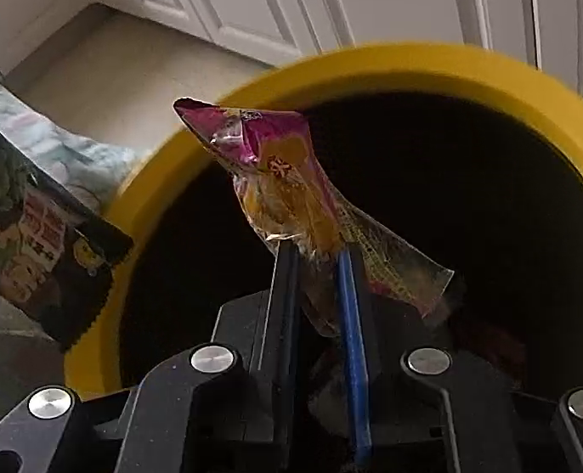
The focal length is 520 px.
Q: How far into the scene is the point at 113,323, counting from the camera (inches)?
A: 9.9 in.
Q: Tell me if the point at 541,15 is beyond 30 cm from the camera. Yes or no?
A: Yes.
